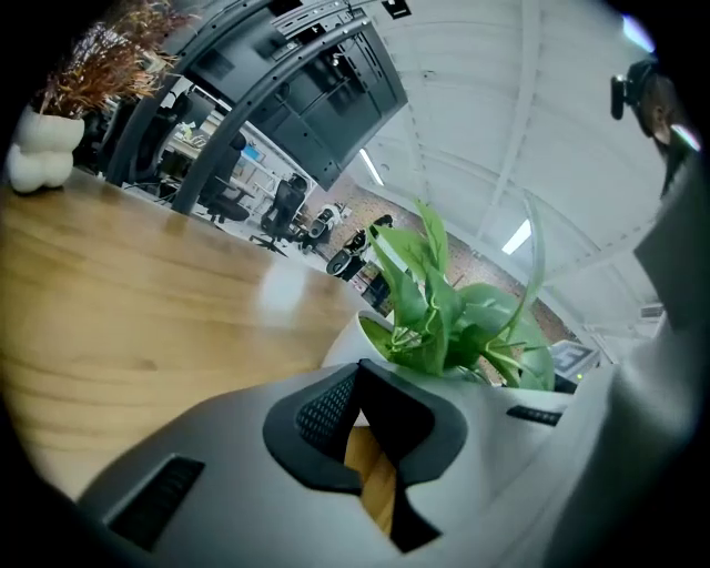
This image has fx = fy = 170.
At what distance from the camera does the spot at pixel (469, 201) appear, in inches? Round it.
101
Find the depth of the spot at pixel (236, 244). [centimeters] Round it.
28
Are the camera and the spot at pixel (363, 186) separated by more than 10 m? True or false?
False
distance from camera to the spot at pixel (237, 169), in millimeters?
2082
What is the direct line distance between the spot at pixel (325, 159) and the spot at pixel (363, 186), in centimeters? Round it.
436
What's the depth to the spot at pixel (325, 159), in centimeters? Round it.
55
